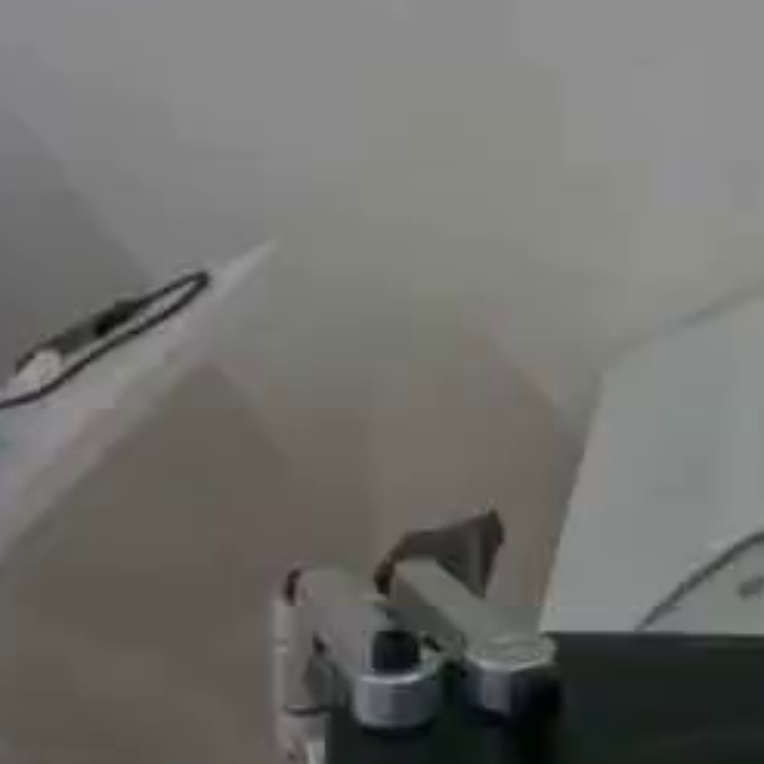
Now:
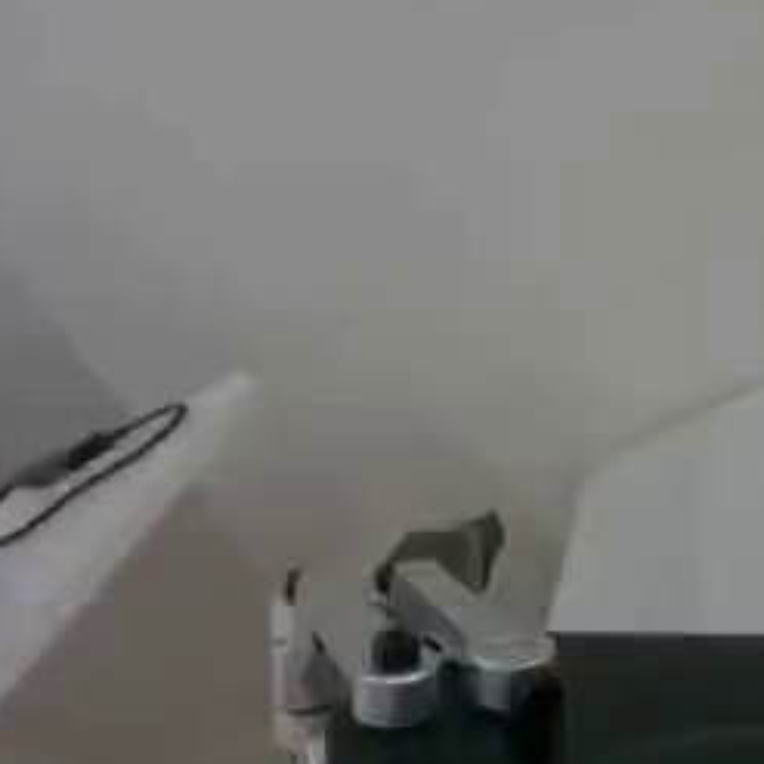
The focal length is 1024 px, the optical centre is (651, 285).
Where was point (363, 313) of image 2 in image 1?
[389, 194]
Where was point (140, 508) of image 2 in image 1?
[161, 365]
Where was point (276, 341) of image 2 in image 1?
[302, 220]
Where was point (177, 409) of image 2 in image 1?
[199, 279]
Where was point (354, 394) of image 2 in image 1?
[378, 277]
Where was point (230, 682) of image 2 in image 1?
[253, 560]
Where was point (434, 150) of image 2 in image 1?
[464, 25]
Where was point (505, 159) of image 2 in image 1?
[537, 37]
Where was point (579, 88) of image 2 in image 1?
out of view
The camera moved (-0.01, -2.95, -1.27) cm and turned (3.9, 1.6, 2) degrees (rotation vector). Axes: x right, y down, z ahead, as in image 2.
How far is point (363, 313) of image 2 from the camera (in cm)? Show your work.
In image 1: (389, 194)
Lens distortion: small
Without the rotation = (389, 194) rotated by (-3.9, -1.6, -2) degrees = (357, 273)
Disparity in y = 273 - 313 = -40 px
Pixels from centre = 273 - 285 = -12 px
Depth = (focal length · move down - pixels from centre · move ahead) / disparity = (1024 · (-2.95) - (-12) · (-1.27)) / (-40) = (-3020.8 - 15.24) / (-40) = -3036.04 / (-40) = 75.9 cm
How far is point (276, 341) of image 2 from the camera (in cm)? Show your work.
In image 1: (302, 220)
Lens distortion: small
Without the rotation = (302, 220) rotated by (-3.9, -1.6, -2) degrees = (269, 302)
Disparity in y = 302 - 341 = -39 px
Pixels from centre = 302 - 285 = 17 px
Depth = (focal length · move down - pixels from centre · move ahead) / disparity = (1024 · (-2.95) - 17 · (-1.27)) / (-39) = (-3020.8 - (-21.59)) / (-39) = -2999.21 / (-39) = 76.9 cm
